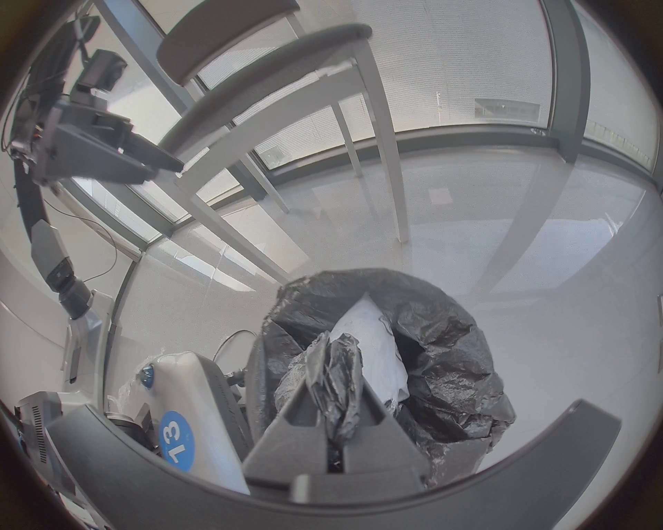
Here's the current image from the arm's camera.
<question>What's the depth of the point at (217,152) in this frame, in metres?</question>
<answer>0.196</answer>
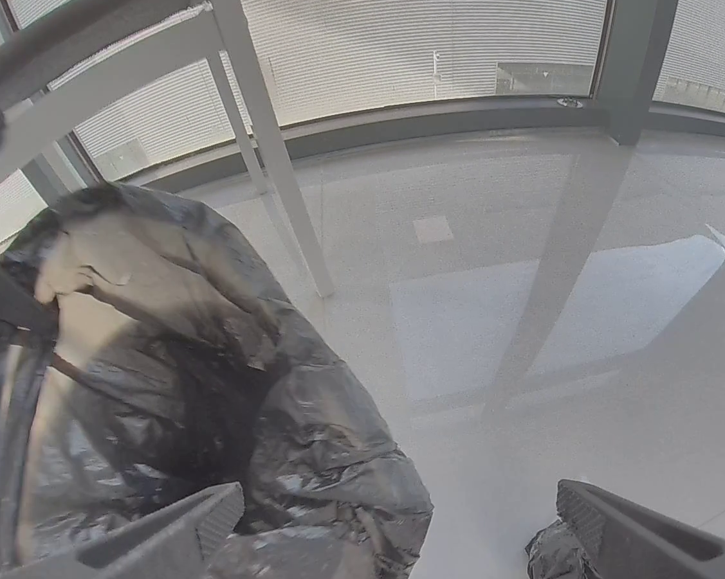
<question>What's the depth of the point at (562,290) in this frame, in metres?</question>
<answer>0.447</answer>
